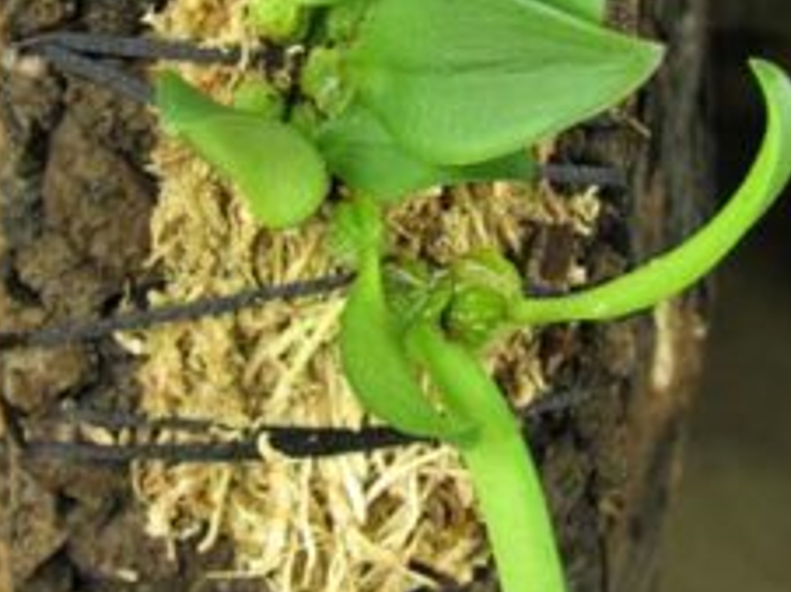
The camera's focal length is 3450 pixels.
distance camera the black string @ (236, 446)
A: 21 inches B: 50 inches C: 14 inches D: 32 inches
A
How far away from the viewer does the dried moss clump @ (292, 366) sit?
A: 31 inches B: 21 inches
B
